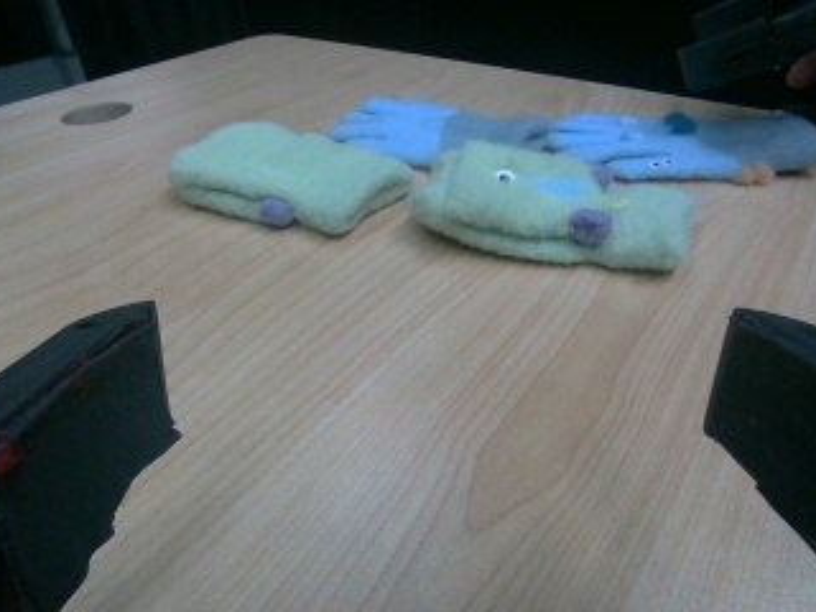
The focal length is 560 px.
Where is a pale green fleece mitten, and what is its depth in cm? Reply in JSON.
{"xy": [279, 177], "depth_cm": 26.1}
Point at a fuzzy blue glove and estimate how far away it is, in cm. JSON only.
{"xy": [740, 149], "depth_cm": 28.7}
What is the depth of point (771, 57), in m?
0.269
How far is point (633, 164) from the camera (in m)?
0.283
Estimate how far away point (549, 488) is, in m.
0.146
